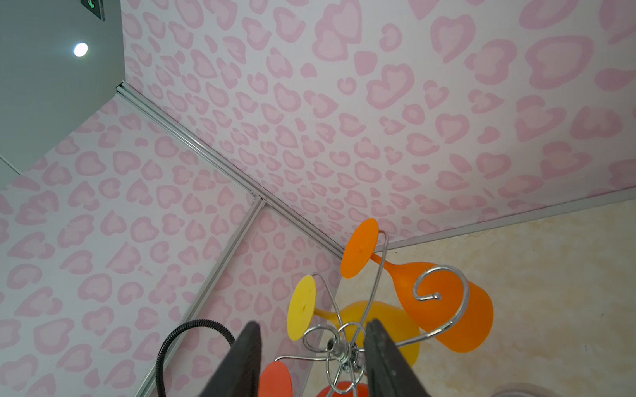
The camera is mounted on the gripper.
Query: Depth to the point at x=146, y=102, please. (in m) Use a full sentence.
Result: Seen from the camera, the point at x=146, y=102 lies at a depth of 0.809 m.
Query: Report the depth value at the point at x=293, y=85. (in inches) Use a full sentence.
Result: Relative to the camera, the point at x=293, y=85 sits at a depth of 22.3 in.
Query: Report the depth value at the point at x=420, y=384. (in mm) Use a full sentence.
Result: From where the picture was taken, the point at x=420, y=384 is about 68 mm away.
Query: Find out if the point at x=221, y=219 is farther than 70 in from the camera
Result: Nope
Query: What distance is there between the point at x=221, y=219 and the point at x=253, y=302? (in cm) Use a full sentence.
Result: Going straight from the point at x=221, y=219 to the point at x=253, y=302 covers 27.6 cm.
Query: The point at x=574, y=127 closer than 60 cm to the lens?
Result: Yep
